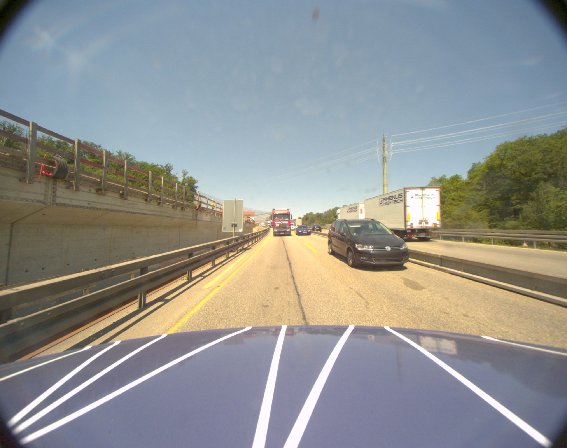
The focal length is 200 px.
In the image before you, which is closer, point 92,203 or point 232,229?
point 92,203

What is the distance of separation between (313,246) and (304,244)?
1.59m

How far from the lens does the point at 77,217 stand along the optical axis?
711 cm

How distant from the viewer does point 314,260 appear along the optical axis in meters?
9.14

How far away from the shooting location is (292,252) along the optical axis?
40.2 ft

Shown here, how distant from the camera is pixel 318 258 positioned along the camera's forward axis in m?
9.71

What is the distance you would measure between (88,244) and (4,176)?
158 inches

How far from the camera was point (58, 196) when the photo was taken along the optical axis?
622cm

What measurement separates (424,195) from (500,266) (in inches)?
285

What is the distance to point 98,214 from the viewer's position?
25.1 ft

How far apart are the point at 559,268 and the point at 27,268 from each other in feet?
56.2

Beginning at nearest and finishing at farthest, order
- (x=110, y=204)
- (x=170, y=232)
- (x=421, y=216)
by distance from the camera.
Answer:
(x=110, y=204) → (x=421, y=216) → (x=170, y=232)

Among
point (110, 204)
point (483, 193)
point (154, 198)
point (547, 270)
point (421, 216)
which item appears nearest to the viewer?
point (547, 270)

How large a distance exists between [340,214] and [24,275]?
29.4 m

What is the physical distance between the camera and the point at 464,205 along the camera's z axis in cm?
5073

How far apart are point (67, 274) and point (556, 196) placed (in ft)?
201

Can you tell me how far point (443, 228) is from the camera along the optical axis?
13.3 m

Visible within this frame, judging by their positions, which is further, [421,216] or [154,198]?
[421,216]

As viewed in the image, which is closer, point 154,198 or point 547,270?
point 547,270

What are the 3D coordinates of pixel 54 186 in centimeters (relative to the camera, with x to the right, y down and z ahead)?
(-710, -121, 614)

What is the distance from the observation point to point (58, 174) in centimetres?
594

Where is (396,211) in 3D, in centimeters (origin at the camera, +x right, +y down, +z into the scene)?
(879, -117, 1565)

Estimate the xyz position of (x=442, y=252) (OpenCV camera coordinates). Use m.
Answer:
(8.18, 1.35, 10.34)
